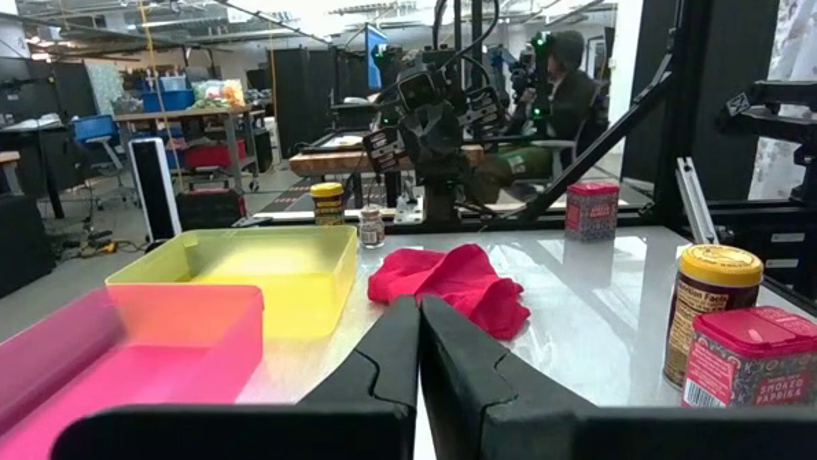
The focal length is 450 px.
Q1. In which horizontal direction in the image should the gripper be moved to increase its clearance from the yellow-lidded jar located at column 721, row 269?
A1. left

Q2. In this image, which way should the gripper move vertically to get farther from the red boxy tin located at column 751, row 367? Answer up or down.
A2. up

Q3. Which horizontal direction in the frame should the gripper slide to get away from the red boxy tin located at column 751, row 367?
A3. left

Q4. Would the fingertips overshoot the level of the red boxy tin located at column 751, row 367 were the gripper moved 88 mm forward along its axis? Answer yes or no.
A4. no

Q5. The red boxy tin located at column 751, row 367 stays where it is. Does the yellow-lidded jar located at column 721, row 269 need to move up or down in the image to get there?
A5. down

